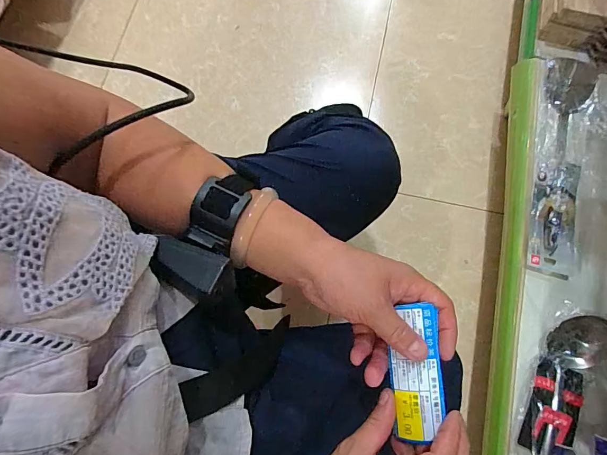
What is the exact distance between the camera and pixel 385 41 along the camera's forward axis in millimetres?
922

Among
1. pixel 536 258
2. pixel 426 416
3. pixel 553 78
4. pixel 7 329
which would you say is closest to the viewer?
pixel 7 329

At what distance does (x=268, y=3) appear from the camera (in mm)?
971

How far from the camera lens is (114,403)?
0.650 ft

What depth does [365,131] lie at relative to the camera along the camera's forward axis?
44.2 cm

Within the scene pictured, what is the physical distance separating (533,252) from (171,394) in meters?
0.574

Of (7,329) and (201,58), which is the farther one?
(201,58)

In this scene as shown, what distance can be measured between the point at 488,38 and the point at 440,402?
3.089ft

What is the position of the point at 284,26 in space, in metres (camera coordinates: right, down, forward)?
(-0.037, -0.477, 0.952)

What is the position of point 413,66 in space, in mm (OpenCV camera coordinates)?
(265, -376, 898)

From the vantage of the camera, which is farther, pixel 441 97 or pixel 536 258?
pixel 441 97

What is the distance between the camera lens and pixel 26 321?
17.8 cm

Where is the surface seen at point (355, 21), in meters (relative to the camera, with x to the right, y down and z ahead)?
(0.134, -0.495, 0.946)

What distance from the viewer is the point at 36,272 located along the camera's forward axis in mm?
190

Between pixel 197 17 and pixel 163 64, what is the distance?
0.489 feet

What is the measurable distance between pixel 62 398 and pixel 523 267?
2.041 feet

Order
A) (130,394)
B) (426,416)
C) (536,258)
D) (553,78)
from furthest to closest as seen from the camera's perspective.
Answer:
(553,78), (536,258), (426,416), (130,394)

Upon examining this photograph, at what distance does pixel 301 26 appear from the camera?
0.950 meters

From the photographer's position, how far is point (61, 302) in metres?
0.190

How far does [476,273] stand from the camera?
75.3 centimetres

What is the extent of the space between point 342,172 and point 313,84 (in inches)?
21.58

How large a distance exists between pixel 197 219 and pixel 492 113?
809 millimetres
